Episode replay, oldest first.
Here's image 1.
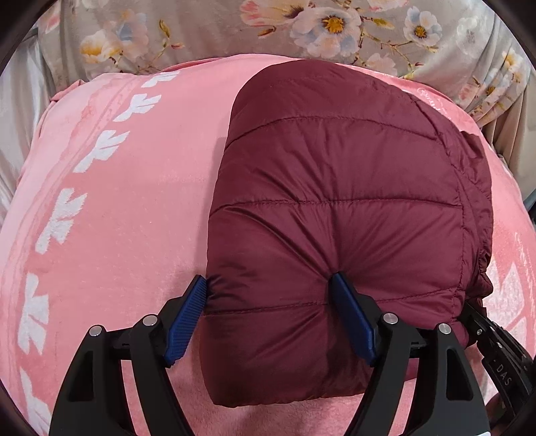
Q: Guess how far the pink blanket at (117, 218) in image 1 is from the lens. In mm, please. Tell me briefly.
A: Maybe 178 millimeters.
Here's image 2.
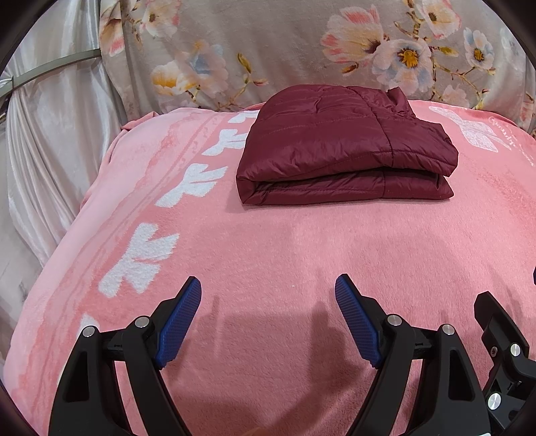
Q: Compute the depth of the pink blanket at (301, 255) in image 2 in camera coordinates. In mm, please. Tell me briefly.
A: Around 162 millimeters.
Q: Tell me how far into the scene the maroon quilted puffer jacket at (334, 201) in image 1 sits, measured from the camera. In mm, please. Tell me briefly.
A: Close to 109 millimeters.
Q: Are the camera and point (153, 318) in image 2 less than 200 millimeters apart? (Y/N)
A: Y
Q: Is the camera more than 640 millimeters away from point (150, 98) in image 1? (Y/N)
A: N
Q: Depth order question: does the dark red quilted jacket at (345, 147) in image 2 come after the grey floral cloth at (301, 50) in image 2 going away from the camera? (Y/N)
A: N
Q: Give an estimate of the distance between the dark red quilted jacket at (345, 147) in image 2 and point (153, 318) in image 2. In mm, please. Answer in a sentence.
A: I get 188 millimeters.
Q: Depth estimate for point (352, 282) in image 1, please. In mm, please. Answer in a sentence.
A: The depth is 104 millimeters.
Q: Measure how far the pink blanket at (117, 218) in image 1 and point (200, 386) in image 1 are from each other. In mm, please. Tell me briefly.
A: roughly 181 millimeters
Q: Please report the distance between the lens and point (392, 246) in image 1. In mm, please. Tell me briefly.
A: Approximately 100 millimeters.
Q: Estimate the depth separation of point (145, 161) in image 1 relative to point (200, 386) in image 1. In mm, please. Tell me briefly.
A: Something like 119 millimeters.
